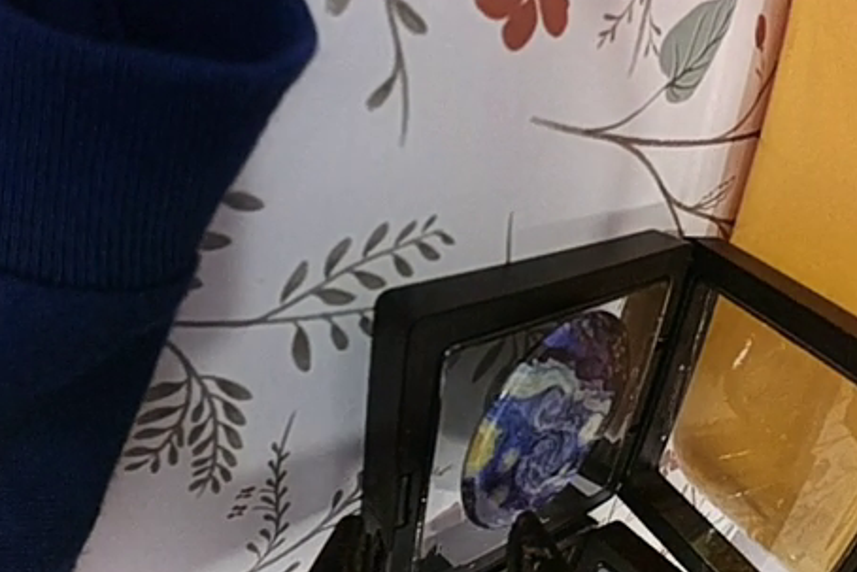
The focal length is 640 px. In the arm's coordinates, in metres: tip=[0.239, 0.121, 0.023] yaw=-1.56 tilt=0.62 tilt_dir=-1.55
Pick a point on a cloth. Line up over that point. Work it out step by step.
Cloth: at (4, 214)
Where the gripper would land: (414, 513)
Gap right in the picture ≈ -0.041 m
Gap up in the picture ≈ 0.067 m
Picture right, in the arm's axes = (cos(yaw), sin(yaw)) = (cos(-1.56), sin(-1.56)) = (0.011, -1.000)
Picture up, in the arm's axes = (-sin(yaw), cos(yaw)) = (1.000, 0.011)
Move = gap right × picture right + gap up × picture up = -0.041 × (0.011, -1.000) + 0.067 × (1.000, 0.011) = (0.067, 0.042) m
New position = tip + move = (0.239, 0.121) + (0.067, 0.042) = (0.306, 0.163) m
Distance to move = √(0.067² + 0.042²) = 0.079 m
Lined up before the move (within 0.02 m)? 0.079 ≥ 0.02, so no
